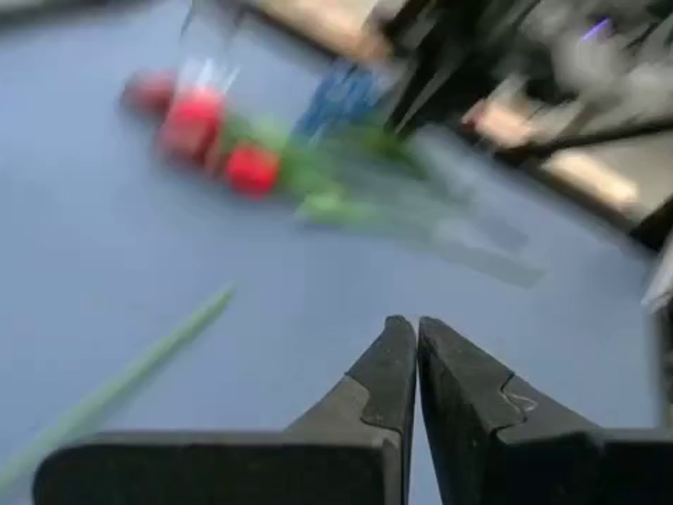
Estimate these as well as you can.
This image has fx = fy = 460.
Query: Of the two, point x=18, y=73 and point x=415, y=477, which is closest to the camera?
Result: Point x=415, y=477
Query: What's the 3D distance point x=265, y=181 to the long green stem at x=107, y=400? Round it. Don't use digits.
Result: Twenty-one centimetres
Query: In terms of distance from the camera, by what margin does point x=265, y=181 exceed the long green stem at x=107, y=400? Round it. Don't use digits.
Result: Fourteen centimetres
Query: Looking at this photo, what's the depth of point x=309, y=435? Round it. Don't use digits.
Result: Four centimetres
